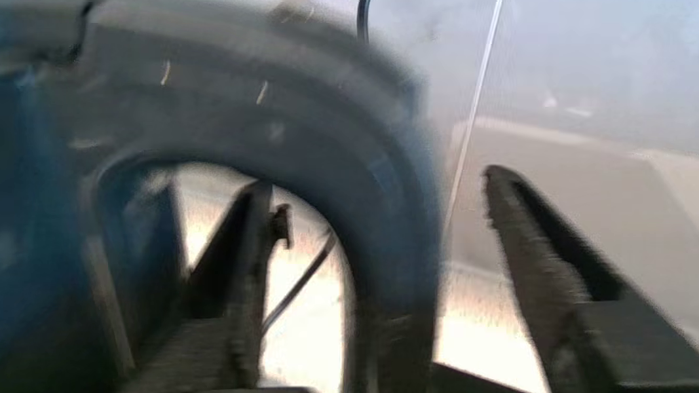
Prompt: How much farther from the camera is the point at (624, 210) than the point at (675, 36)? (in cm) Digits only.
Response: 6.2

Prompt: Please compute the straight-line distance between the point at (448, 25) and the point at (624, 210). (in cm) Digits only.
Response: 18.1

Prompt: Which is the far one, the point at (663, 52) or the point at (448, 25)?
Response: point at (448, 25)

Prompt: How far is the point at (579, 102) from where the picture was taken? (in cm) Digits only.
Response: 27.7

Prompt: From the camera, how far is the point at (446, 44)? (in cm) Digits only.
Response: 29.2

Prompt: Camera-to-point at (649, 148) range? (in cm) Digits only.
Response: 27.0

